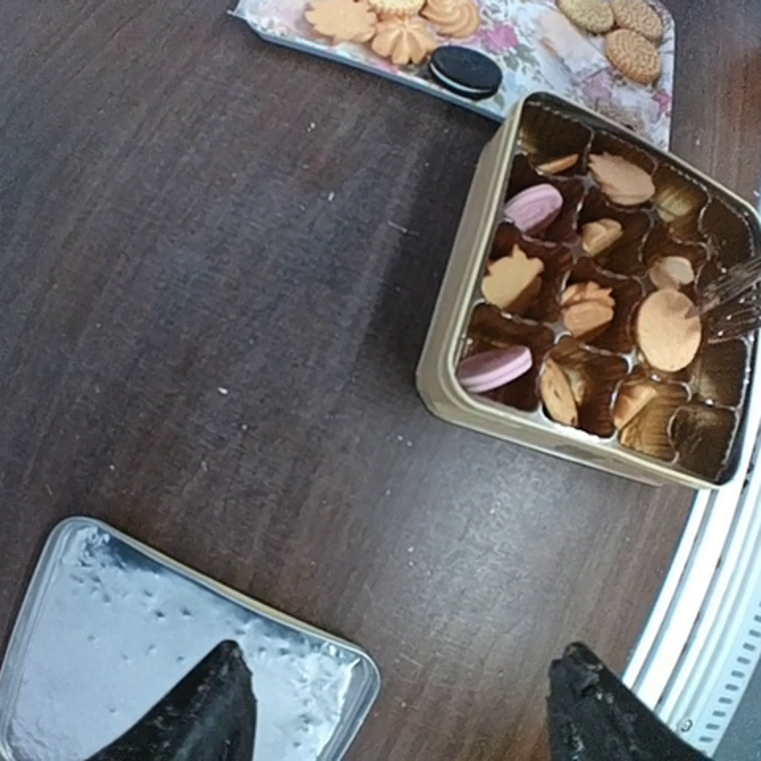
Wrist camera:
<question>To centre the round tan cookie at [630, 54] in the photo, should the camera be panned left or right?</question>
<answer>right</answer>
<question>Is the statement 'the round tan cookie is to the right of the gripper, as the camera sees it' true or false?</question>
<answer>true</answer>
